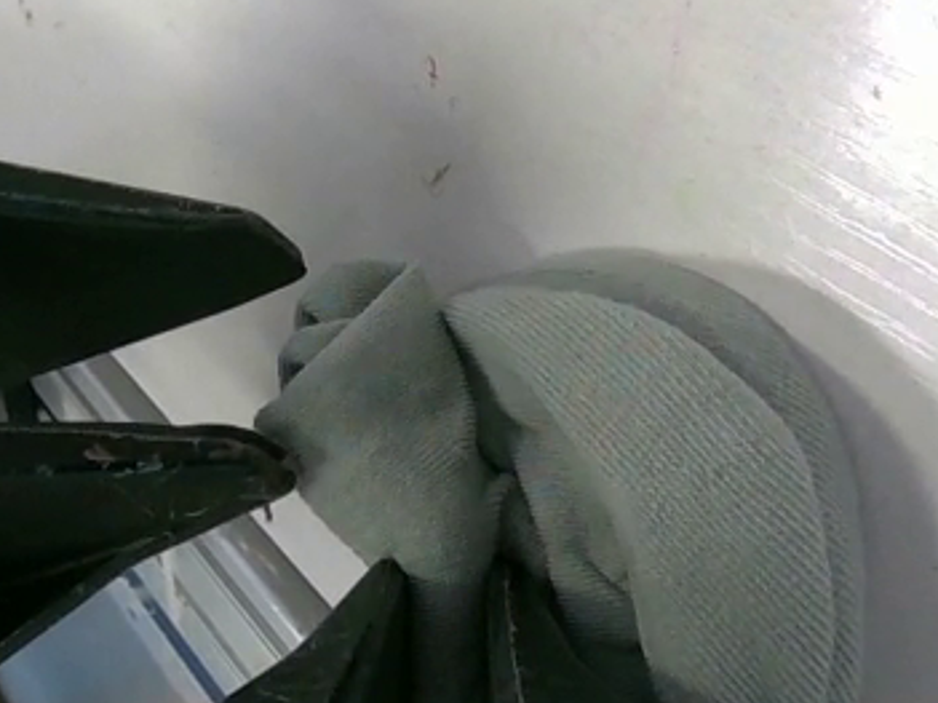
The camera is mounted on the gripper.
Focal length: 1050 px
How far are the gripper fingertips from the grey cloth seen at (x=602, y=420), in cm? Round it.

4 centimetres

